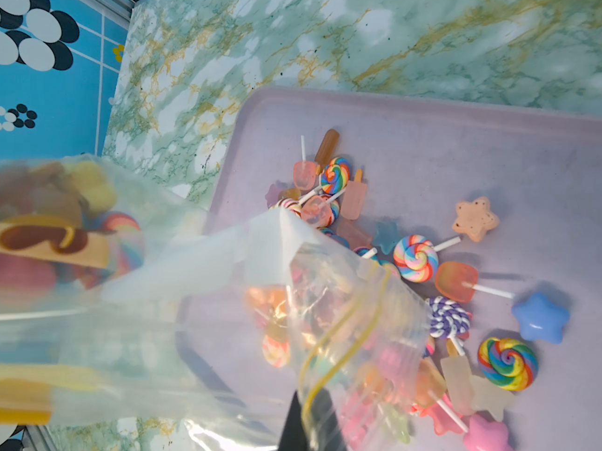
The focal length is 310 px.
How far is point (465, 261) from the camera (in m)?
0.188
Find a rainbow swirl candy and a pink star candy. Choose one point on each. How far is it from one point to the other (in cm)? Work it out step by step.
Rainbow swirl candy: at (508, 360), depth ≈ 16.3 cm
Pink star candy: at (486, 443), depth ≈ 16.3 cm
Offset across the image ≈ 4.2 cm
Depth offset = 16.3 - 16.3 = 0.0 cm
Straight-line distance = √(offset across the image² + depth offset²) = √(4.2² + 0.0²) = 4.2 cm
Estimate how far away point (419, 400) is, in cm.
18.4
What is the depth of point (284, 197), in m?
0.268
